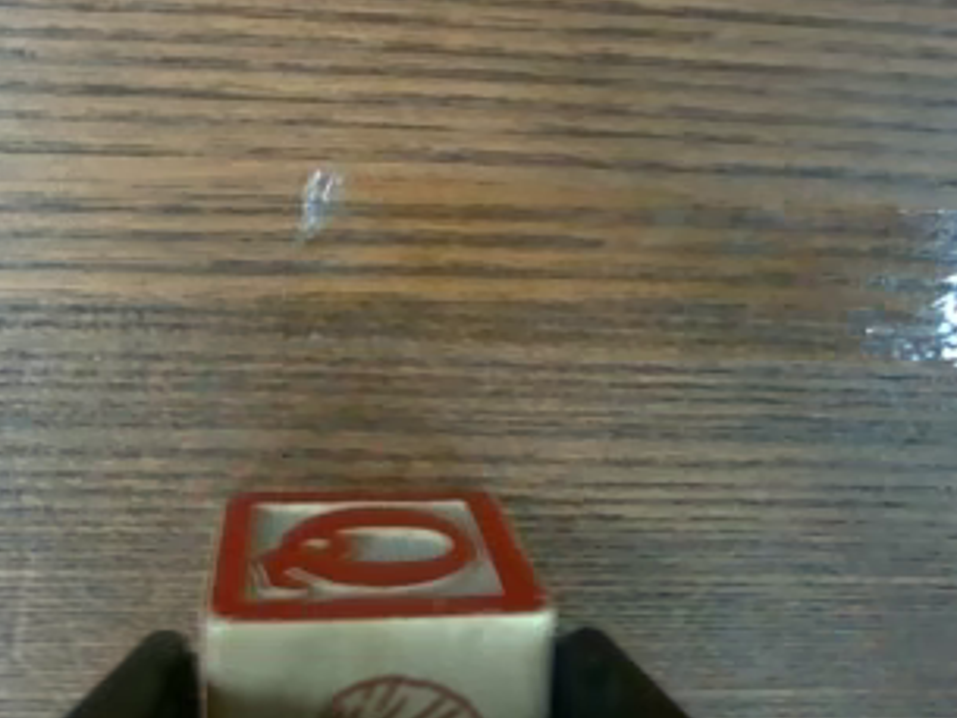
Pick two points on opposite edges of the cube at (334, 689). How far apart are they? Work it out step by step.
Actual size ≈ 2.8 cm
Endpoints: (208, 689), (547, 689)
Size in pixels = 547 - 208 = 339 px
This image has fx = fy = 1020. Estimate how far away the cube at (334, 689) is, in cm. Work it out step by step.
Depth = focal length · actual size / size in pixels = 1020 · 2.8 / 339 = 8.4 cm
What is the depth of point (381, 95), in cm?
10.5
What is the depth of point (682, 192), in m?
0.110
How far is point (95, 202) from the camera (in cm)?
10.5
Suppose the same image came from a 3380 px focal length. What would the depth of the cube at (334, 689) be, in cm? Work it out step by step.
Depth = focal length · actual size / size in pixels = 3380 · 2.8 / 339 = 27.9 cm
